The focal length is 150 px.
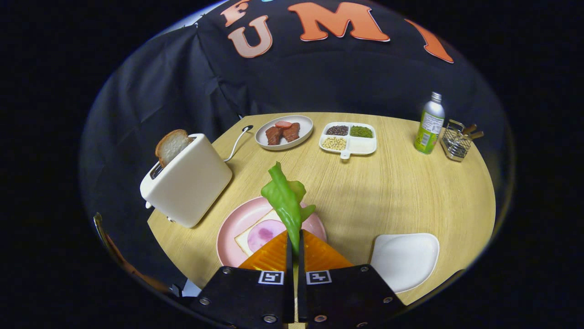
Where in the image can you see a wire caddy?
[458,140]

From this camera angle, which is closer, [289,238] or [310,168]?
[289,238]

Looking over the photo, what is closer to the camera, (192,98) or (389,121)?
(389,121)

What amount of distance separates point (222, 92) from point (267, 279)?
1143 millimetres

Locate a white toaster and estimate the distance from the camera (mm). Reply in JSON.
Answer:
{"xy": [189, 180], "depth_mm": 262}

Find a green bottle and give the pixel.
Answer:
(429,124)

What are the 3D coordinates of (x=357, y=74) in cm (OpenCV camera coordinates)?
(24.7, -44.9, 45.0)

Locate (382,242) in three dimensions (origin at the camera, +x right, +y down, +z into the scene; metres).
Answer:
(0.139, 0.134, 0.188)

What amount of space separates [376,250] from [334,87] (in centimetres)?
68.6

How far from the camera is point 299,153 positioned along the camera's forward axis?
0.417 m

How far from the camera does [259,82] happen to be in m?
0.747

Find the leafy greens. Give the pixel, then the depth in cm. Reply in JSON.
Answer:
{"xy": [286, 200], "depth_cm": 13.8}

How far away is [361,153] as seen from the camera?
1.117 ft

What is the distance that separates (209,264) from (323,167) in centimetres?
37.5

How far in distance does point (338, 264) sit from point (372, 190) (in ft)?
0.776

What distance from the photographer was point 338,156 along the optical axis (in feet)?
1.237

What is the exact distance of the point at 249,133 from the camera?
1.942 feet

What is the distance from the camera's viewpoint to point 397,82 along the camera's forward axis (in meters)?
0.382

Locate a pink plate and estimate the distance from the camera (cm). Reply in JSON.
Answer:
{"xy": [232, 226], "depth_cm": 25.9}

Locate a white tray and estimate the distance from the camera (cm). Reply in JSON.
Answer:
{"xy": [406, 258], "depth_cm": 14.8}

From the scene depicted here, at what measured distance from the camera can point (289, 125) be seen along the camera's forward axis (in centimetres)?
49.6

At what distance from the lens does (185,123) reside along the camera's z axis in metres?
0.738

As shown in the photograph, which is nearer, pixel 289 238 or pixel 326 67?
pixel 289 238
